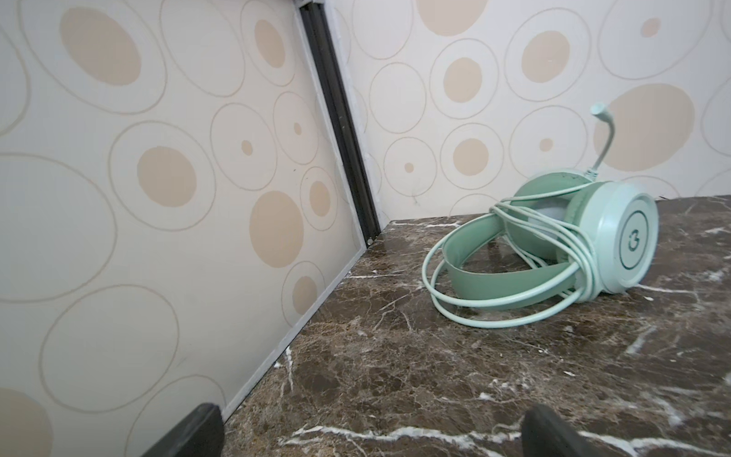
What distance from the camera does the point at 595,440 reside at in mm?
192

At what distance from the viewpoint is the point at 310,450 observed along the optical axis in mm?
243

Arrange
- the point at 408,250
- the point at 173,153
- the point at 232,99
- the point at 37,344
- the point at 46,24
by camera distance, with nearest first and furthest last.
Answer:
the point at 37,344 < the point at 46,24 < the point at 173,153 < the point at 232,99 < the point at 408,250

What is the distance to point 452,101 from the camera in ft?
1.649

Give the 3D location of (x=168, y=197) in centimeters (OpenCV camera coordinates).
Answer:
(-20.5, -2.9, 32.6)

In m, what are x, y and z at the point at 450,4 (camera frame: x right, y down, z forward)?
(0.123, -0.298, 0.453)

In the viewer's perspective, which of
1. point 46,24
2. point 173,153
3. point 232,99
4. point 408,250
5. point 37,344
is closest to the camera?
point 37,344

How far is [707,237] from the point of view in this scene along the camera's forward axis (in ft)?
1.080

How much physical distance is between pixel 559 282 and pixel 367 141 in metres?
0.425

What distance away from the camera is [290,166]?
483mm

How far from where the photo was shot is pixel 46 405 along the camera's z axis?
9.32 inches

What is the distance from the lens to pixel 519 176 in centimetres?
50.1

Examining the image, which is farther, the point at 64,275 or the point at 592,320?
the point at 592,320

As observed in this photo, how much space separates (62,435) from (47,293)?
0.351 ft

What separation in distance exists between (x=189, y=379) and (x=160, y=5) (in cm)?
36.9

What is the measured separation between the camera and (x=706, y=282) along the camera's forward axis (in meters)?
0.277

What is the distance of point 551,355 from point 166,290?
0.372 m

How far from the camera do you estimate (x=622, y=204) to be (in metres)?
0.260

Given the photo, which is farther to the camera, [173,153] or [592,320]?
[173,153]

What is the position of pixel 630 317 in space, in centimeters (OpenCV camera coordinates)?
(23.8, 7.5, 26.6)

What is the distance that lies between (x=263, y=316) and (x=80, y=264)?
0.205 meters

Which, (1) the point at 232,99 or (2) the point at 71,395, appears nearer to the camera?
(2) the point at 71,395

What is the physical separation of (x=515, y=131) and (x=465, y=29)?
157 millimetres
